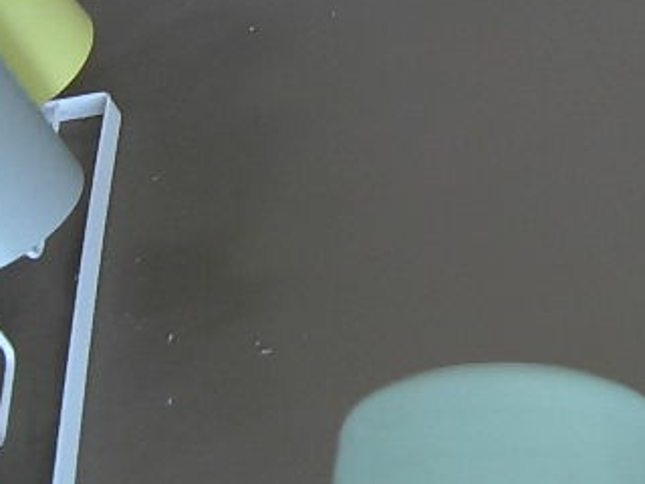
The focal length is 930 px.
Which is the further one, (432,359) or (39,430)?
(39,430)

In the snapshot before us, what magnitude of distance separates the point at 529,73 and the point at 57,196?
225mm

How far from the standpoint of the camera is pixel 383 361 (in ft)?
1.214

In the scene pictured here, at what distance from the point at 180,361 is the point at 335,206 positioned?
93 mm

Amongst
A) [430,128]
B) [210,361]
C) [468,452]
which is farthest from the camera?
[430,128]

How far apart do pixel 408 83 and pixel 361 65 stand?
28 millimetres

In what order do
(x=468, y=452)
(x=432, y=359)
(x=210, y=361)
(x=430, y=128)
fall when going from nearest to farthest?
(x=468, y=452) < (x=432, y=359) < (x=210, y=361) < (x=430, y=128)

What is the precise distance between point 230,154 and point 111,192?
5.8cm

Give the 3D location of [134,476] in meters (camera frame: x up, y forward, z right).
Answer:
(-0.088, 0.369, -0.070)

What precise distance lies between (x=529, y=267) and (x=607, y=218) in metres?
0.040

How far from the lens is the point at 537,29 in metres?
0.450

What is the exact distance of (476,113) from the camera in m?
0.428

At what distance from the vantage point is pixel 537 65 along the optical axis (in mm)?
436

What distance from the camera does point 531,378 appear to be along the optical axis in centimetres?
12.7

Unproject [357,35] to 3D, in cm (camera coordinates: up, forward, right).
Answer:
(10.6, 47.5, 1.8)

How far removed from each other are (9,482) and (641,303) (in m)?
0.254

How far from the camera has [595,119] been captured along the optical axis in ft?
1.348

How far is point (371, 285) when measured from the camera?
390 millimetres

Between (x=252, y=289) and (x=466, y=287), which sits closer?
(x=466, y=287)

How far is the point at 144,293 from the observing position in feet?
1.364

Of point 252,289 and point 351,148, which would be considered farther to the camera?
point 351,148

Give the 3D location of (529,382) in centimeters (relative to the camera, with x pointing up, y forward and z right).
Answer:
(-1.9, 12.6, 2.8)

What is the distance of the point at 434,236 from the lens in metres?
0.396
